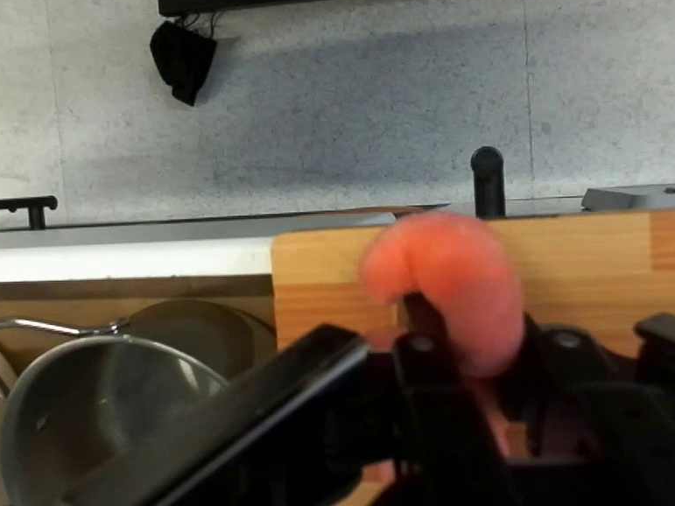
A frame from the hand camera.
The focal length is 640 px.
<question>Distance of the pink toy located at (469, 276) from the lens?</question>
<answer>Somewhere near 5.6 inches.</answer>
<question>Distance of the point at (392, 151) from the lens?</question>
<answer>Somewhere near 32.7 inches.</answer>
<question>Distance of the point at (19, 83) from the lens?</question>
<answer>Somewhere near 37.7 inches.</answer>
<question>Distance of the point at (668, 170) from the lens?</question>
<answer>Somewhere near 29.7 inches.</answer>
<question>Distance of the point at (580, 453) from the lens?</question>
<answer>Somewhere near 3.8 inches.</answer>
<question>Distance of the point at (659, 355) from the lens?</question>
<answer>Somewhere near 4.7 inches.</answer>
